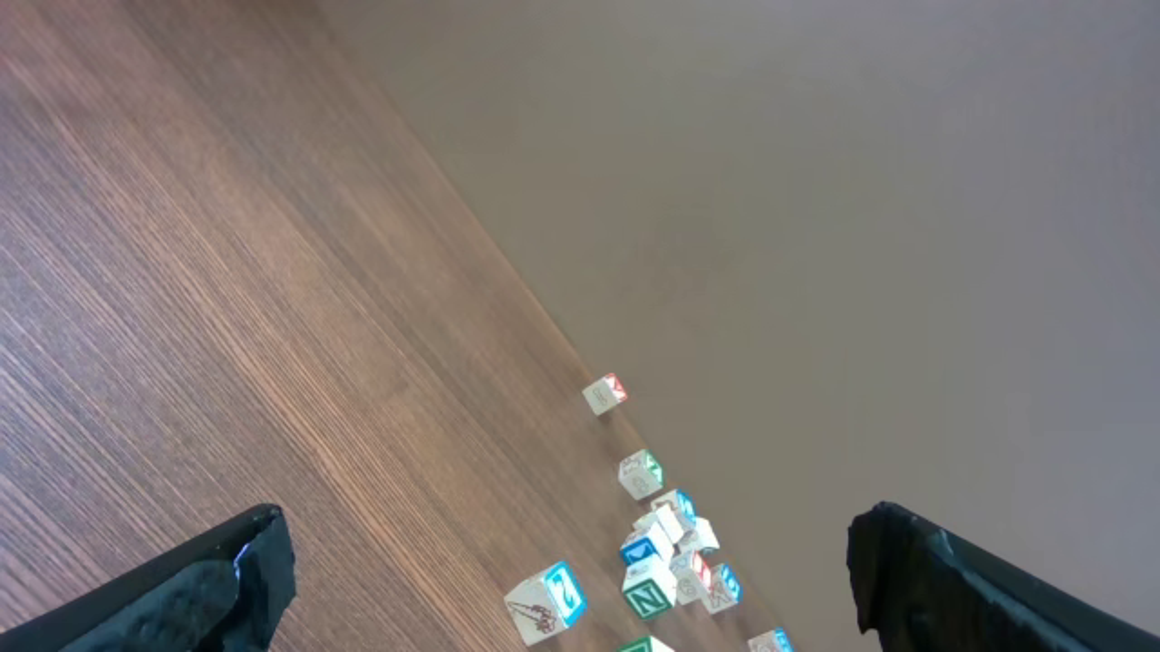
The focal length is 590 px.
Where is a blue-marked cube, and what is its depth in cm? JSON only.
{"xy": [546, 598], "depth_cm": 32.3}
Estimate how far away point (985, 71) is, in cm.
50.2
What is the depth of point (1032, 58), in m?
0.493
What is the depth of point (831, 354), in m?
0.592
